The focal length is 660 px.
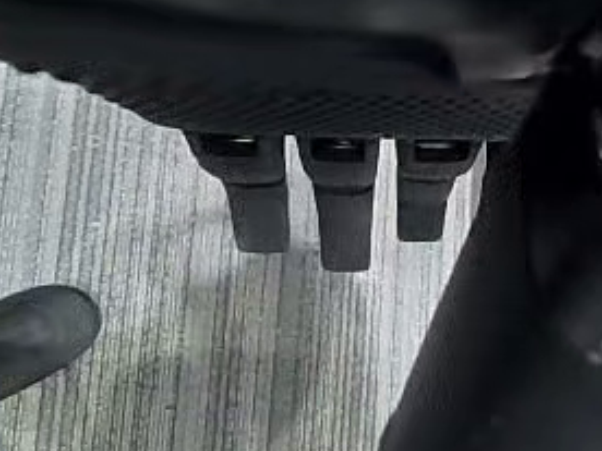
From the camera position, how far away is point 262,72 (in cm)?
6.9

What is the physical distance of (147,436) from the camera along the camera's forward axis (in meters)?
0.55

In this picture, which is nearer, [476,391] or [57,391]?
[476,391]

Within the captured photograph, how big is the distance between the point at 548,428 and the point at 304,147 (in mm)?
73

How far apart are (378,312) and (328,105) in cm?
53.6

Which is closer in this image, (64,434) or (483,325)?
(483,325)

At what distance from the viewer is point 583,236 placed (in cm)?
5.4

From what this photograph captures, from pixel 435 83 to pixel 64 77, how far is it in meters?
0.04

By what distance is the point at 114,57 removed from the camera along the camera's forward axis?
0.228 feet

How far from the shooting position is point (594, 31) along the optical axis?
0.184 feet

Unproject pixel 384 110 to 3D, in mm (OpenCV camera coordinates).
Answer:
(10, -14, 78)

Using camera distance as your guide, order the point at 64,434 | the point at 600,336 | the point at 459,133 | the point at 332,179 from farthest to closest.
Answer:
the point at 64,434, the point at 332,179, the point at 459,133, the point at 600,336

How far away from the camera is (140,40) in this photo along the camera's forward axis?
0.07 m

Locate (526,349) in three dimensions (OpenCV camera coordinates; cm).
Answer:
(2.1, 1.2, 5.8)

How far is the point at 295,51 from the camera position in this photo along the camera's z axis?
6.4 cm

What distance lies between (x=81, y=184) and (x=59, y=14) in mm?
532

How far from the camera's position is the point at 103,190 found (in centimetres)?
57.5

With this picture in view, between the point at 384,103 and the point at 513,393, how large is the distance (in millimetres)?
36

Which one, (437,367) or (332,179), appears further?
(332,179)

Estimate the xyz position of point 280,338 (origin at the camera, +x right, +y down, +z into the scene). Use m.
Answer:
(-0.016, 0.099, 0.582)

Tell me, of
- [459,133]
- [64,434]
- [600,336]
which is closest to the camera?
[600,336]

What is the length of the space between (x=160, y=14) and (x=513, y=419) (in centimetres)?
4.9

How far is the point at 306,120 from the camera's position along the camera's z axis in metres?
0.09
